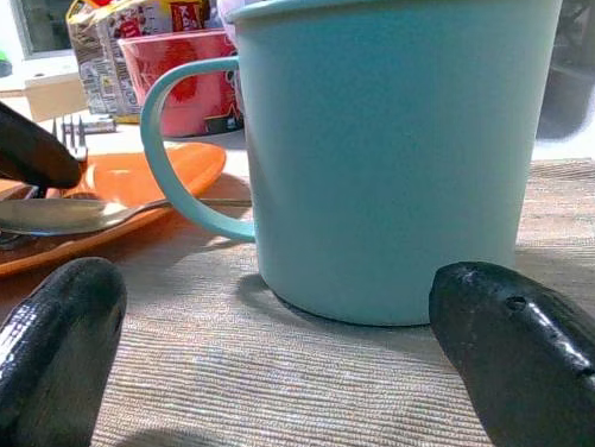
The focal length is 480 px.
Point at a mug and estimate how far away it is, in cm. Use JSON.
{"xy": [394, 136], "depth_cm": 10.2}
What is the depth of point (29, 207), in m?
0.182
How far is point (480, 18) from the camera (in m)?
0.091
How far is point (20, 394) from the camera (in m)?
0.060
